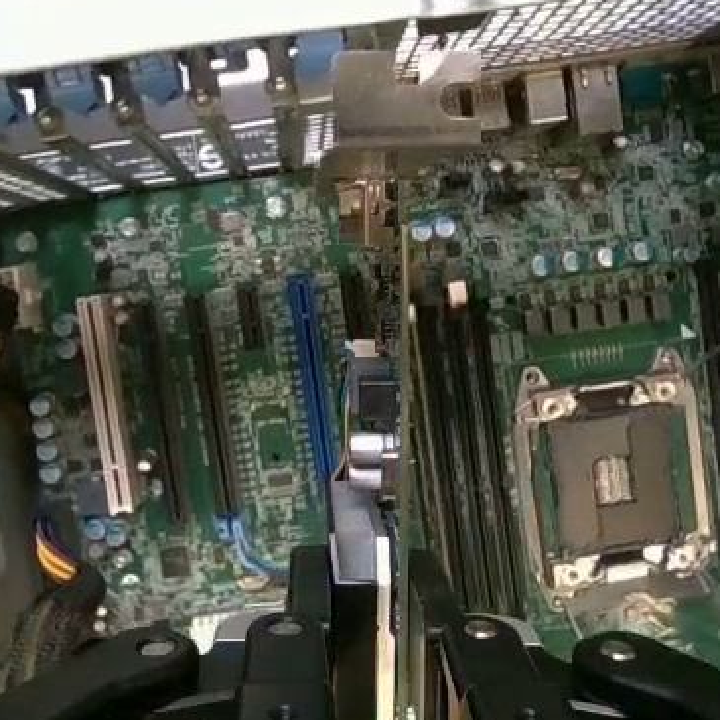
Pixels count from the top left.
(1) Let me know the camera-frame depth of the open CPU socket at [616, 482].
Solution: about 31.5cm
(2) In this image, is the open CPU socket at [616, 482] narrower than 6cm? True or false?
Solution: false
